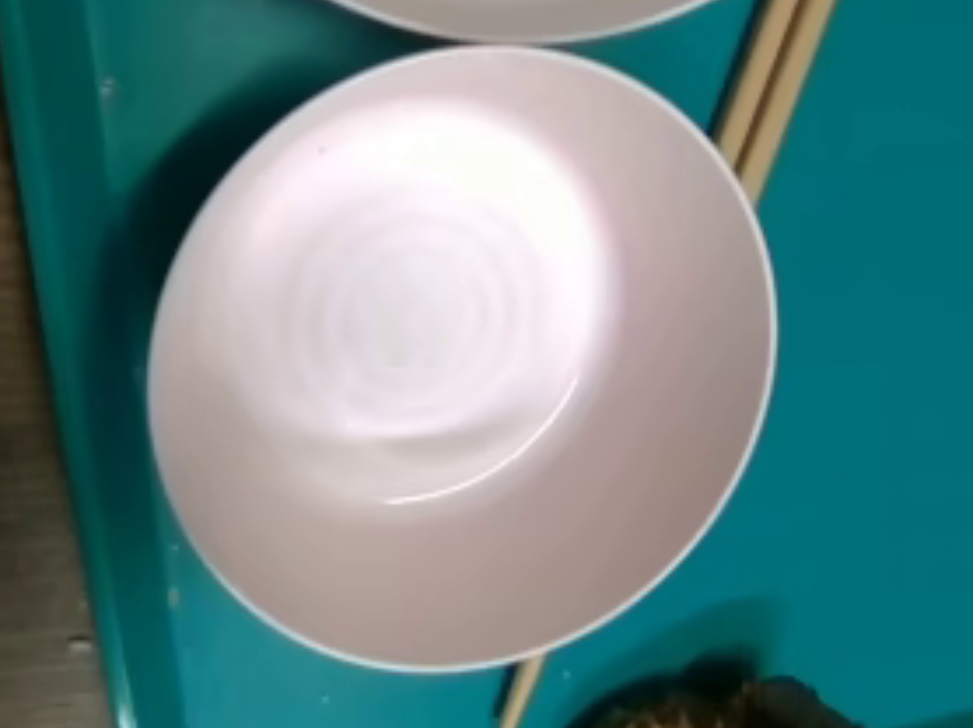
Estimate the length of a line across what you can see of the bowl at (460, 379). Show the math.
Physical size ≈ 11.9 cm
Edges: (230, 590), (692, 127)
Size in the image = sqrt((692 - 230)^2 + (590 - 127)^2) = 654 px
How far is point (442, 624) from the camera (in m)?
0.232
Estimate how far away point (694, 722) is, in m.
0.279
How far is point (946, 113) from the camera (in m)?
0.269
